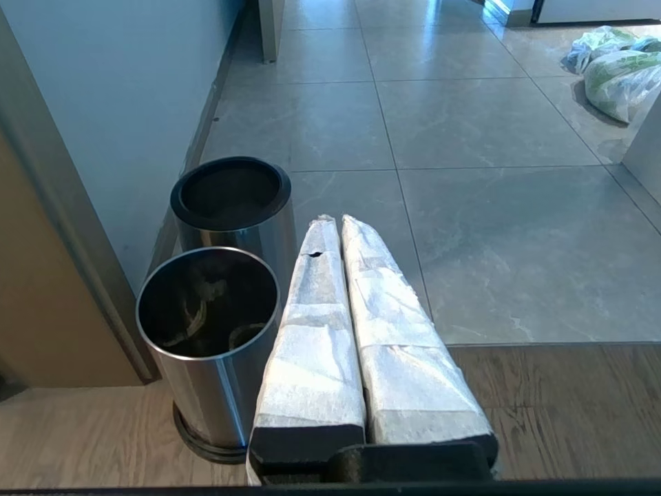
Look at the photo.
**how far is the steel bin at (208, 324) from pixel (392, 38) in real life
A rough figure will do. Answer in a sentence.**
Between pixel (392, 38) and the steel bin at (208, 324), the distance is 187 centimetres.

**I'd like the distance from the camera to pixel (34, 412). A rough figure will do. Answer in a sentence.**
The z-distance from the camera to pixel (34, 412) is 78 centimetres.

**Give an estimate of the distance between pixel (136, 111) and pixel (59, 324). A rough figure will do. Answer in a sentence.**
The distance of pixel (136, 111) from pixel (59, 324) is about 46 centimetres.

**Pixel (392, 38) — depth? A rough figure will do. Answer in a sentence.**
The range from the camera to pixel (392, 38) is 215 centimetres.

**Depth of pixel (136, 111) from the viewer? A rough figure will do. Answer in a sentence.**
Pixel (136, 111) has a depth from the camera of 90 centimetres.

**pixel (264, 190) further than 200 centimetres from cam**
No

